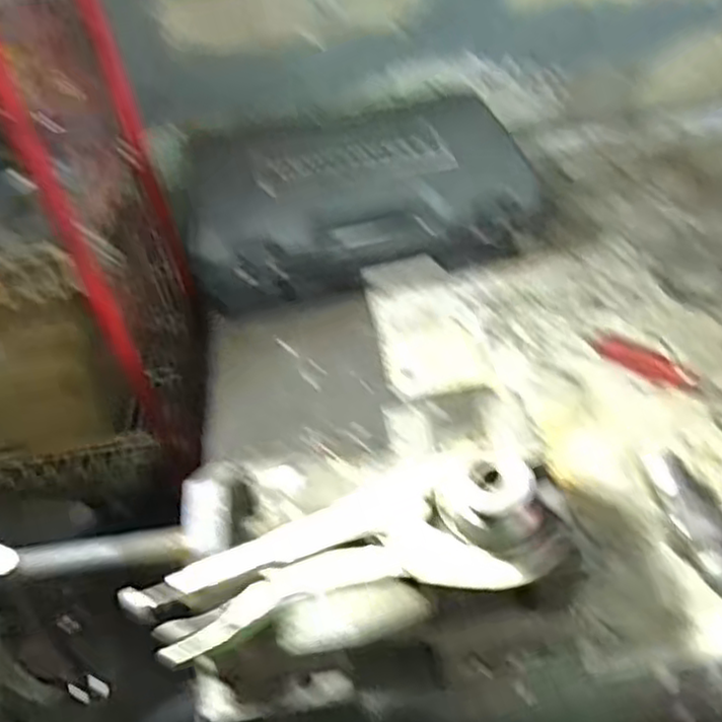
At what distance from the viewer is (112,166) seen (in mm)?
859

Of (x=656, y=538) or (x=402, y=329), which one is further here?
(x=402, y=329)

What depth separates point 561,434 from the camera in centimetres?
64.3

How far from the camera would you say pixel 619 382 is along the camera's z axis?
26.47 inches

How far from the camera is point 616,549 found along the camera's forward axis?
55.6 cm

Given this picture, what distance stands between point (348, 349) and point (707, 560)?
0.359 meters

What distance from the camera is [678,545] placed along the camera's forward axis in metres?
0.543

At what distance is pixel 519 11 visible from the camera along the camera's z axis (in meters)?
0.900

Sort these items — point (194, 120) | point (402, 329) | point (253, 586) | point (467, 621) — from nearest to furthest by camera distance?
point (253, 586), point (467, 621), point (402, 329), point (194, 120)

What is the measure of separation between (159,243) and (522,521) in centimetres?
71.8

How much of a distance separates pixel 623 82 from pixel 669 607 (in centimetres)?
73.8

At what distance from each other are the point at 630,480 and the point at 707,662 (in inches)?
5.54

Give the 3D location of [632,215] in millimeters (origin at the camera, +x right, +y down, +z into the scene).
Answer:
(313, -168, 848)

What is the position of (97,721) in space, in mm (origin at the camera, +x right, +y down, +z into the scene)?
(-378, 518, 1055)

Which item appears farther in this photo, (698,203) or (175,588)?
(698,203)

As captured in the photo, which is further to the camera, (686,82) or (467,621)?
(686,82)

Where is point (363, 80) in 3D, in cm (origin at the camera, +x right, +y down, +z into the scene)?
(0.3, -35.8, 93.8)

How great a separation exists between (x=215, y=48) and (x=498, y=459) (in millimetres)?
663

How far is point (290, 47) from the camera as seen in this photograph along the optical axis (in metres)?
0.911

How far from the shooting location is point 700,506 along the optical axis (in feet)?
1.799

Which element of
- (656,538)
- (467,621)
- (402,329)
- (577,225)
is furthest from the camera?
(577,225)

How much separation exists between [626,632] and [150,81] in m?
0.792

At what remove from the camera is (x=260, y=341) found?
29.01 inches
